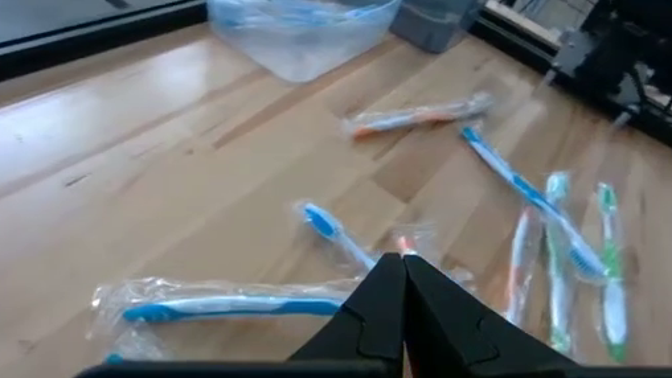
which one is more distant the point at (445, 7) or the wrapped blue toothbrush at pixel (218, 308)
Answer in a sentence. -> Comparing the wrapped blue toothbrush at pixel (218, 308) and the point at (445, 7), the more distant object is the point at (445, 7).
